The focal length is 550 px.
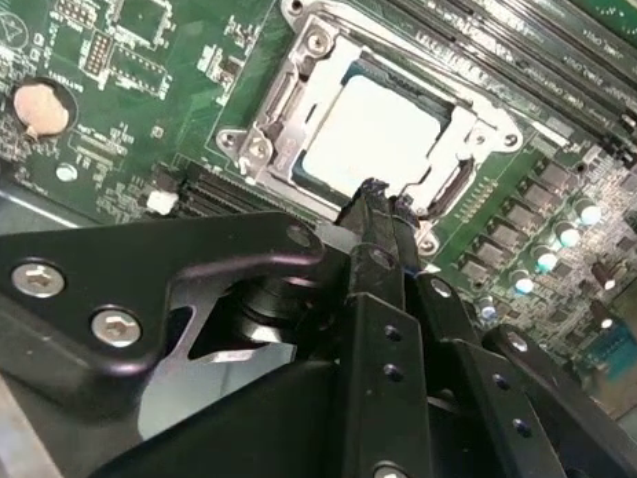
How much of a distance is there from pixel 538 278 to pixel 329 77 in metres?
0.129

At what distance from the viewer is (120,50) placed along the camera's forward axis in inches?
7.87

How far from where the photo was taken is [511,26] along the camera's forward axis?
0.186 m

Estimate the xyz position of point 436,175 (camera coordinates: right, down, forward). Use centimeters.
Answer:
(4.6, -2.4, 21.0)

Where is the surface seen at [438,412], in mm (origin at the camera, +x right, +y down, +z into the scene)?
(20, 28, 88)

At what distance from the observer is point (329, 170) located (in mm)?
210

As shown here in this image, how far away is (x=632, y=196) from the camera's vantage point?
0.217 metres

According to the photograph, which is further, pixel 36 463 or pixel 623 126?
pixel 623 126

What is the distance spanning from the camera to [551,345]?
0.259m

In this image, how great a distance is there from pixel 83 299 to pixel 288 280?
0.140ft

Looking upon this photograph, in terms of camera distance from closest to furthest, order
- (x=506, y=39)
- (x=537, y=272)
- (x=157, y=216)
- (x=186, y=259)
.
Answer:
(x=186, y=259), (x=506, y=39), (x=157, y=216), (x=537, y=272)

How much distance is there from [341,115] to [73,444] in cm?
15.5

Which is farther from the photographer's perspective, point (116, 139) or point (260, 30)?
point (116, 139)

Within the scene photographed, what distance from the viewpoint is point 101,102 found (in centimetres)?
21.1

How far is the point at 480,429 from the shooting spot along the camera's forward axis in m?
0.081

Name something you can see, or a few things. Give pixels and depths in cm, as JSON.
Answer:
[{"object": "cpu", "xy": [374, 130], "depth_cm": 20.1}]

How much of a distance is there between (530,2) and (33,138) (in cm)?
18.7

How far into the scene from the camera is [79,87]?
0.683 ft
